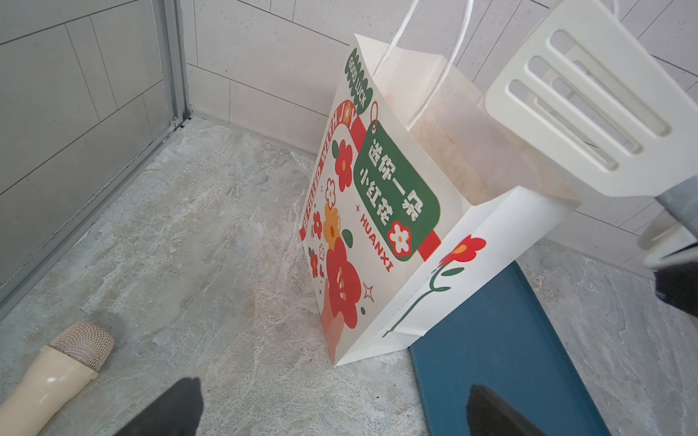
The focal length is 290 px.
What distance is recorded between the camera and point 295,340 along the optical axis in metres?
0.34

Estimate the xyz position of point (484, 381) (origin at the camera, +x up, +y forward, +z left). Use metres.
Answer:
(-0.214, 0.408, -0.189)

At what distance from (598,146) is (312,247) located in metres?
0.31

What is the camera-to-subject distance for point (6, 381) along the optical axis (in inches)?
9.18

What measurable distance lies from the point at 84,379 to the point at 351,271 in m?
0.25

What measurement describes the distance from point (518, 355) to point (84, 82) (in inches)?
28.03

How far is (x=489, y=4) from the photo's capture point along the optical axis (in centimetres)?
43.0

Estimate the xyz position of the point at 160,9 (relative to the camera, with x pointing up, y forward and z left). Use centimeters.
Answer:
(30.3, 44.7, 29.4)

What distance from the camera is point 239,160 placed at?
501mm

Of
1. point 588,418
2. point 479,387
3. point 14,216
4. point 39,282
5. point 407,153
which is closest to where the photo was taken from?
point 479,387

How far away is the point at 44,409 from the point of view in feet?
0.74

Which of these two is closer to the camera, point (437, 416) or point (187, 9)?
point (437, 416)

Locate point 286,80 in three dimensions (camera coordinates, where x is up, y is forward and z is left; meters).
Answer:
(0.233, 0.531, 0.117)

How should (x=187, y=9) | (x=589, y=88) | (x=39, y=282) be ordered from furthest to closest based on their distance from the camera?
1. (x=187, y=9)
2. (x=39, y=282)
3. (x=589, y=88)

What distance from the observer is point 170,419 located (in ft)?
0.23

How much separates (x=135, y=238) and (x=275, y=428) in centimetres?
27.2

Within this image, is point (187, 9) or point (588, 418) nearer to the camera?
point (588, 418)

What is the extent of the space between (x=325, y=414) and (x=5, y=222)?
40.6cm

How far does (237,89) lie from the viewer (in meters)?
0.55

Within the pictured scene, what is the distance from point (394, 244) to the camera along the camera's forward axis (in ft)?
0.71

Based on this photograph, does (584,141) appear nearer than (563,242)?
Yes

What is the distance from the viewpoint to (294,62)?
0.51 m

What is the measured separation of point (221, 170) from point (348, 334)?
0.33m
